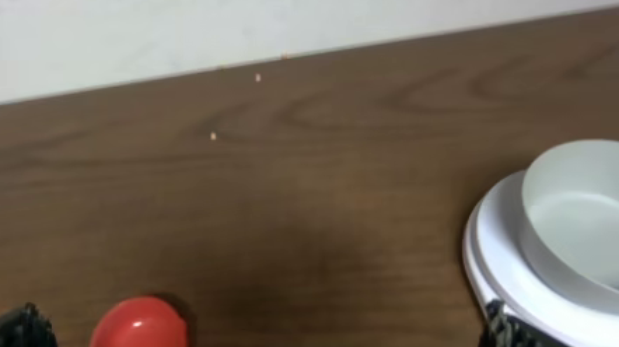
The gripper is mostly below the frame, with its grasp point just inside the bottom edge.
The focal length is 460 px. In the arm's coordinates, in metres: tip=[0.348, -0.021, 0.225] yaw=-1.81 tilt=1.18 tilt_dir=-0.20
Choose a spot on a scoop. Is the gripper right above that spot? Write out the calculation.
Scoop: at (139, 340)
Where the gripper would land: below the picture
Error right in the picture ≈ -0.111 m
Error up in the picture ≈ 0.088 m
Picture right, in the arm's axes = (cos(yaw), sin(yaw)) = (cos(-1.81), sin(-1.81)) = (-0.237, -0.972)
Picture up, in the arm's axes = (-sin(yaw), cos(yaw)) = (0.972, -0.237)
Move = error right · picture right + error up · picture up = -0.111 · (-0.237, -0.972) + 0.088 · (0.972, -0.237) = (0.112, 0.087) m
Goal = tip + move = (0.348, -0.021) + (0.112, 0.087) = (0.460, 0.066) m
Length of the move = √(0.112² + 0.087²) = 0.142 m
Lined up (within 0.02 m)? 0.142 ≥ 0.02, so no
